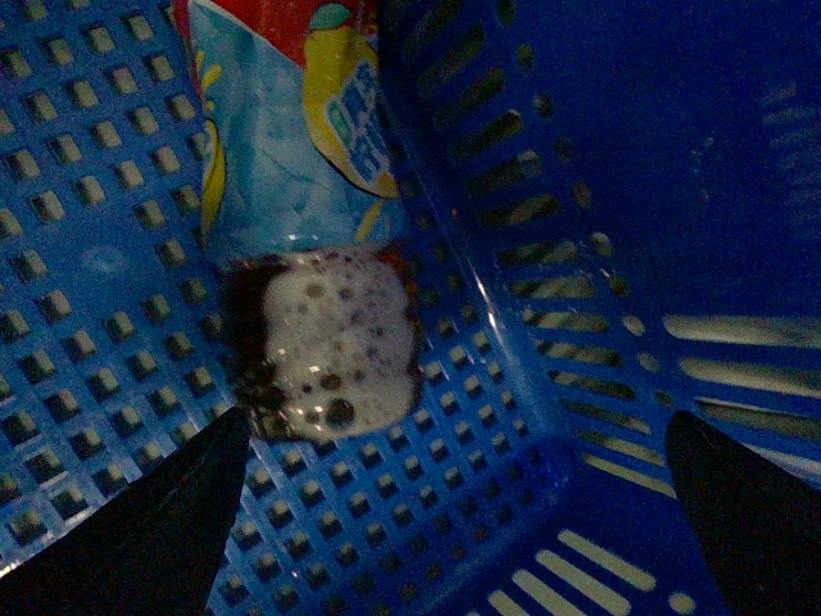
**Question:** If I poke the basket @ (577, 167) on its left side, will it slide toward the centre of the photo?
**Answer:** No

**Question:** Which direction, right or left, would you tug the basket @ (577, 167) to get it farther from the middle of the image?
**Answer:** Right

